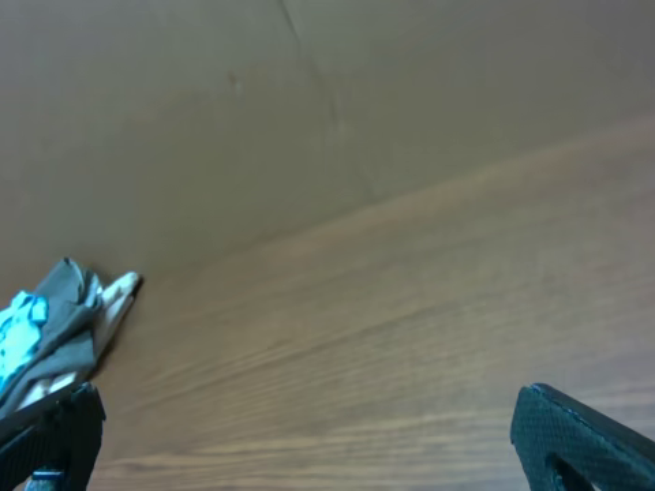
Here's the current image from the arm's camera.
At what distance from the camera does the point at (21, 49) appear?
about 57.2 centimeters
When you look at this photo, can you tell me which of the two, the point at (57, 30) or the point at (624, 206), is positioned farther away from the camera that took it?
the point at (57, 30)
Which one is farther, camera-wise: the point at (137, 157) or the point at (11, 465)?
the point at (137, 157)
depth of the point at (127, 409)
about 49.9 centimeters
